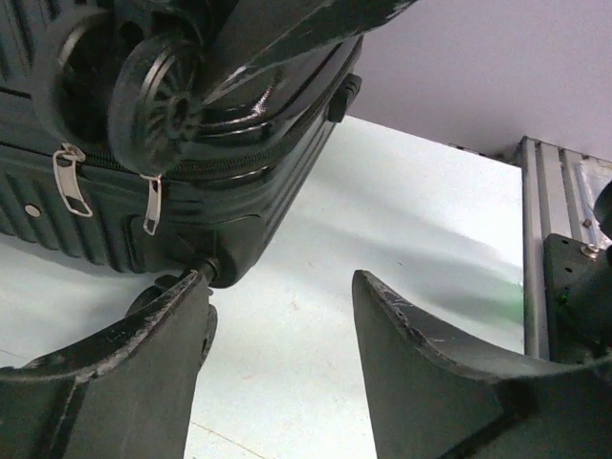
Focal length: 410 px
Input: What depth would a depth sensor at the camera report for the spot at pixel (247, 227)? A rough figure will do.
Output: 258 millimetres
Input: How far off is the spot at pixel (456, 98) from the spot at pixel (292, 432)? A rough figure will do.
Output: 489 millimetres
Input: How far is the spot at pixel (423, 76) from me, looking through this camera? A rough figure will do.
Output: 566 millimetres
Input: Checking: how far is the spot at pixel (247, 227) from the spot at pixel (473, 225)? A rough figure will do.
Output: 256 millimetres
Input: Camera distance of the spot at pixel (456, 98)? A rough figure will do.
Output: 568 millimetres
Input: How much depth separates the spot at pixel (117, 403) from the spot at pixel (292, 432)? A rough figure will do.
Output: 170 millimetres
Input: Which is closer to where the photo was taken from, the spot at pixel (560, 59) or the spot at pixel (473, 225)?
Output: the spot at pixel (473, 225)
